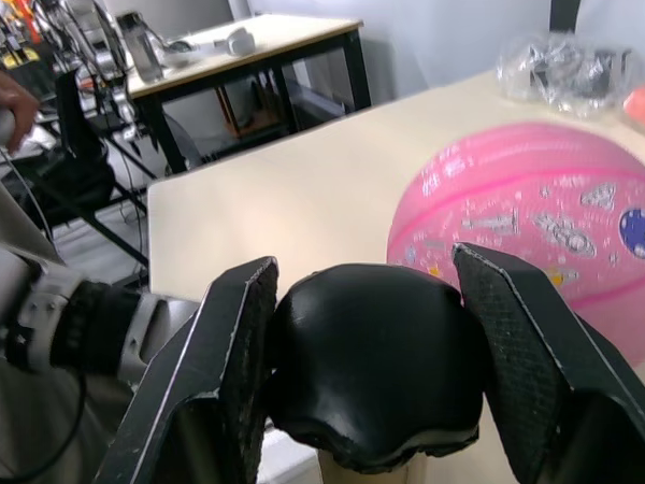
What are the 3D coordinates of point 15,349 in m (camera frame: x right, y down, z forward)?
(-0.181, 0.063, 0.246)

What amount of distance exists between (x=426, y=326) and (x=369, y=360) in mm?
13

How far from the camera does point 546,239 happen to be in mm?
212

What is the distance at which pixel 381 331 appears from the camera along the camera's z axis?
0.075 metres

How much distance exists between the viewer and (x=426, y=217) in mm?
255

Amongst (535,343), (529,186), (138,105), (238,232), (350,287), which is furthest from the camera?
(138,105)

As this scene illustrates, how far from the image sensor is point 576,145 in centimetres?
22.9

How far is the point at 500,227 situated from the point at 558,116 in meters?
0.512

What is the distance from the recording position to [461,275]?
9.3 cm

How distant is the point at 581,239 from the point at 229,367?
207 millimetres

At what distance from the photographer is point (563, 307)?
0.065 meters

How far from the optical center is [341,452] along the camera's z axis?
2.55 inches

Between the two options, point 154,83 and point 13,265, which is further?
point 154,83

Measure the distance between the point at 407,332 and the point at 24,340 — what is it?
0.851ft

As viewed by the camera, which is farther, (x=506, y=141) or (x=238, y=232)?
(x=238, y=232)

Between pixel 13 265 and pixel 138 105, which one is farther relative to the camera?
pixel 138 105

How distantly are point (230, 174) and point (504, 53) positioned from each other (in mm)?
524

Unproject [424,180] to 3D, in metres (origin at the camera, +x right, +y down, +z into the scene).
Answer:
(0.067, -0.040, 0.277)

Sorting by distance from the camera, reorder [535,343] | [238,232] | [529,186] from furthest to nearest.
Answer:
[238,232] → [529,186] → [535,343]

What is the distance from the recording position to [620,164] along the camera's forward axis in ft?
0.720

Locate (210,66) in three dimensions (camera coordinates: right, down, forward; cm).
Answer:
(-37.1, -58.0, 138.2)

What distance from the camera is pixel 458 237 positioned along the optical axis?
9.17 inches

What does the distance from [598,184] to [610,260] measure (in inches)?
1.56
